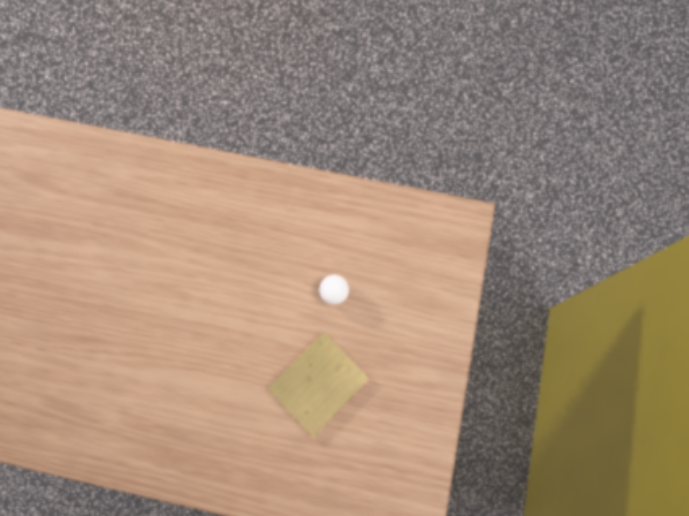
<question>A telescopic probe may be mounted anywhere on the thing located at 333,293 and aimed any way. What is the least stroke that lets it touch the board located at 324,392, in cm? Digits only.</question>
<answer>4.1</answer>
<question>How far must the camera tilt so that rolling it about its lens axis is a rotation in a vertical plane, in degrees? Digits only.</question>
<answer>78</answer>
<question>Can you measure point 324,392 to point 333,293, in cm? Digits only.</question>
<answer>14.0</answer>
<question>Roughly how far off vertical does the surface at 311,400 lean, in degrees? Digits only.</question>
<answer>90</answer>
